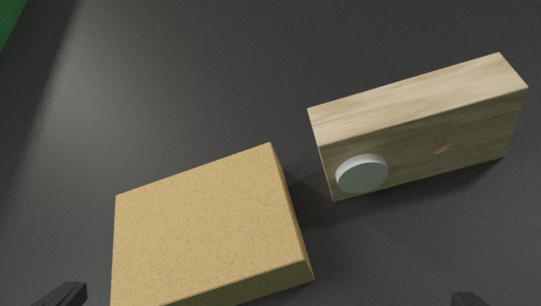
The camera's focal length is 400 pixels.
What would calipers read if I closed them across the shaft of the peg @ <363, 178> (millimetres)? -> 35 mm
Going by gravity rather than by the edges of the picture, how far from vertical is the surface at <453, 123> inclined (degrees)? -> 0 degrees
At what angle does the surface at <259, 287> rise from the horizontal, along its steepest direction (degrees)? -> 90 degrees
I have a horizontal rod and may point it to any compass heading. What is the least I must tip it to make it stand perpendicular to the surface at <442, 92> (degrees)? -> 90 degrees
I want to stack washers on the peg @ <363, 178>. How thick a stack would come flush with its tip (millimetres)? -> 7 mm
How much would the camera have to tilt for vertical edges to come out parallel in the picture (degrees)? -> 50 degrees
